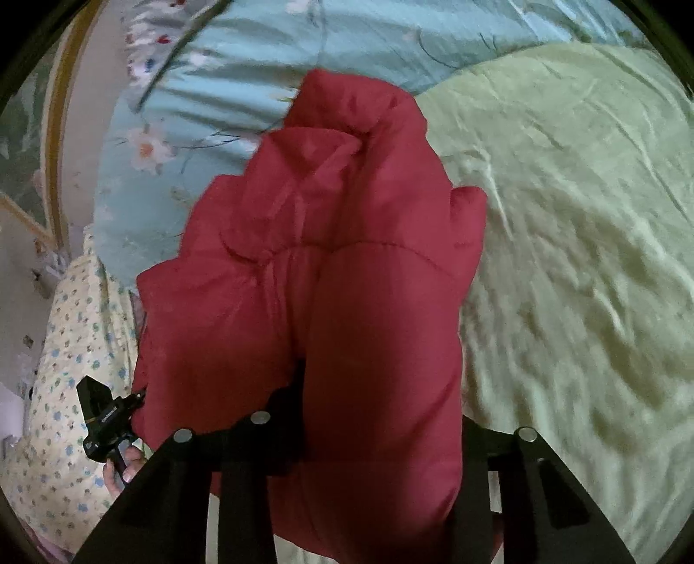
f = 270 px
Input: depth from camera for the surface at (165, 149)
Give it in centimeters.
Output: About 28.5 centimeters.
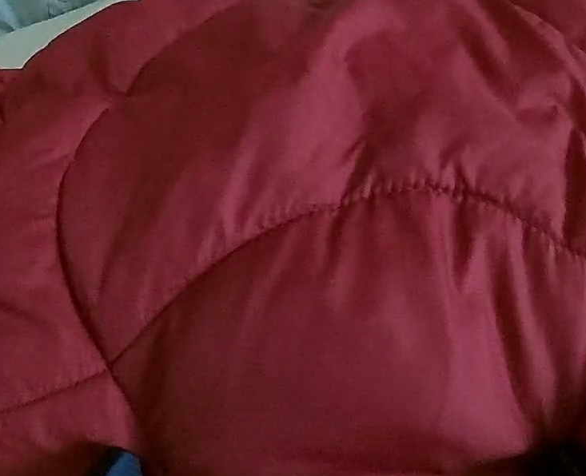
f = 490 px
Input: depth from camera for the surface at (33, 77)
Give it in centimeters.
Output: About 18.7 centimeters.
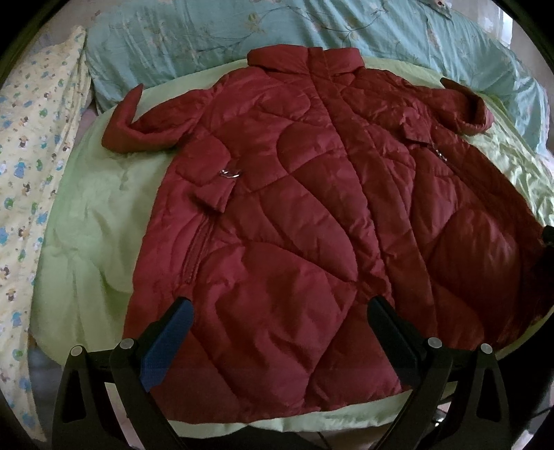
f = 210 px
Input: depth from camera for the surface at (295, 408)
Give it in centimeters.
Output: About 14.2 centimeters.
